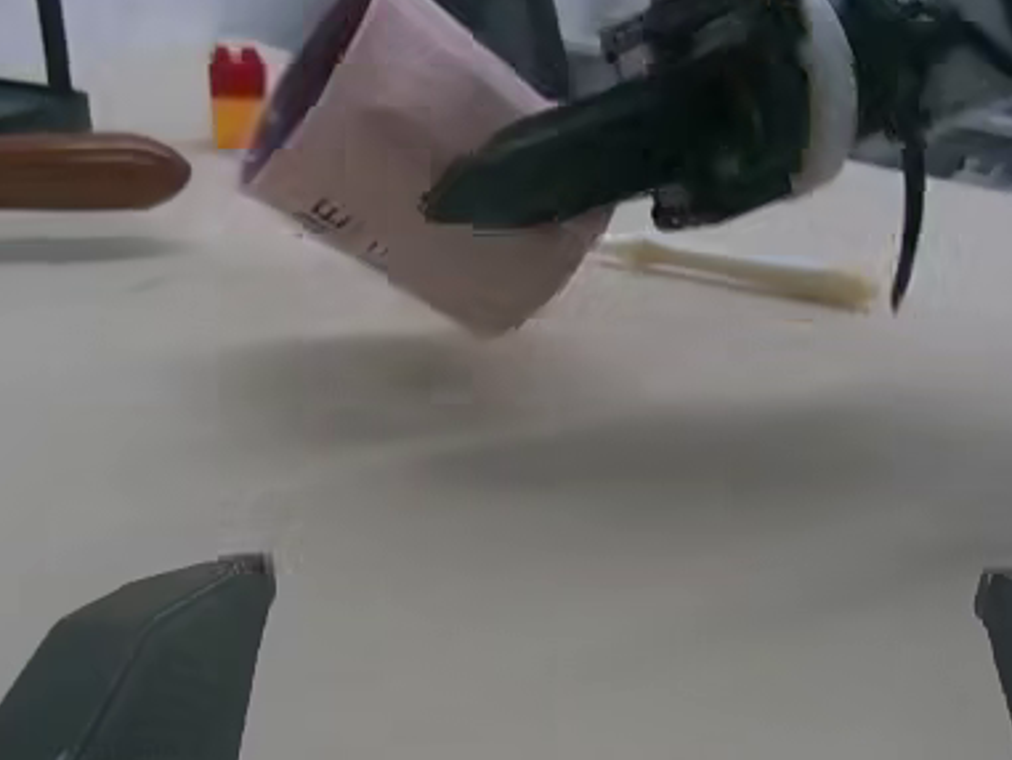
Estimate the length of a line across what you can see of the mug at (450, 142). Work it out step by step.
Physical size ≈ 7.7 cm
Edge pixels: (370, 267), (504, 59)
Size in pixels = √((504 − 370)² + (267 − 59)²) = 247 px
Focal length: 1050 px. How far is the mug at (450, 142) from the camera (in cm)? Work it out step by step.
Distance = focal length × physical size / size in pixels = 1050 × 7.7 / 247 = 32.7 cm
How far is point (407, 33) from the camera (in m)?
0.306
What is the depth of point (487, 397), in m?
0.353
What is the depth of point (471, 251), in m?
0.336
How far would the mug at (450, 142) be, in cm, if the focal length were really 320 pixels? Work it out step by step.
Distance = focal length × physical size / size in pixels = 320 × 7.7 / 247 = 10.0 cm
